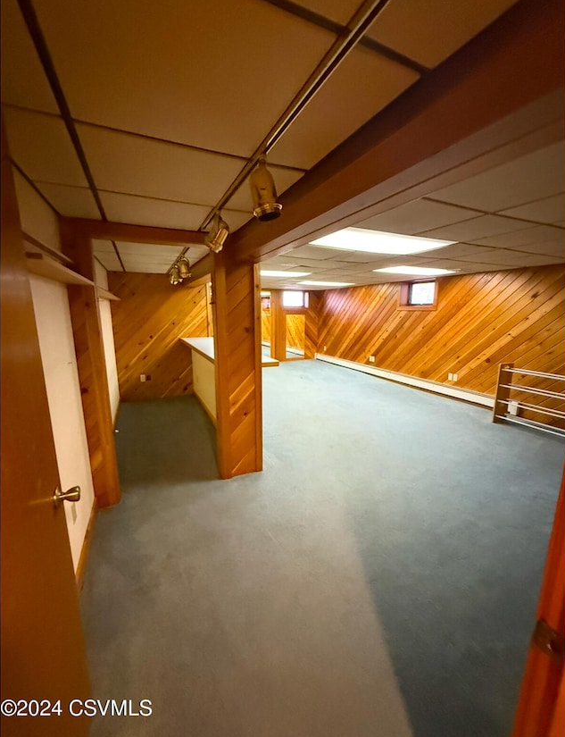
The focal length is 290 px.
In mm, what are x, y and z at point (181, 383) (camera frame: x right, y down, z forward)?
(-1744, 262, 5087)

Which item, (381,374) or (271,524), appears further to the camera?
(381,374)

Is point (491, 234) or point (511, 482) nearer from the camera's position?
point (491, 234)

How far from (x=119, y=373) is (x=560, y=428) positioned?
20.4ft

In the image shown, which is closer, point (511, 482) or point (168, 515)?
point (168, 515)

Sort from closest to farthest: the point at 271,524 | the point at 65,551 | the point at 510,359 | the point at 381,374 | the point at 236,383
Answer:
the point at 65,551, the point at 271,524, the point at 236,383, the point at 510,359, the point at 381,374

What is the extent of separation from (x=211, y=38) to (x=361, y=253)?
2420 mm

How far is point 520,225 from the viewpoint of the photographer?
1880 mm

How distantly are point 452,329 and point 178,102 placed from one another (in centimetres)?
507

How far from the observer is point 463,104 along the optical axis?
0.68m

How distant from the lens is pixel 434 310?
5.09m

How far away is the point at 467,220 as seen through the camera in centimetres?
177

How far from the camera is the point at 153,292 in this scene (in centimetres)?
471

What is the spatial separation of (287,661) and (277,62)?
6.77ft

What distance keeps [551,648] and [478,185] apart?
156cm

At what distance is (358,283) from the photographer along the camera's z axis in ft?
19.8

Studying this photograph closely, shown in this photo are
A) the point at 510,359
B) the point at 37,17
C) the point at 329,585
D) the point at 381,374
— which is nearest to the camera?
the point at 37,17

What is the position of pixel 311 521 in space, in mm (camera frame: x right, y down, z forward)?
(211, 1120, 2146)

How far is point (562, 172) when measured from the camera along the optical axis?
3.86 feet

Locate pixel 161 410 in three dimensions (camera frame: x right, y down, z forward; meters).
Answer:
(-1.83, 0.63, 4.43)

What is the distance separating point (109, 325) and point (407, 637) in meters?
4.61

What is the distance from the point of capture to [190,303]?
498 centimetres

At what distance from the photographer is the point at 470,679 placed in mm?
1213
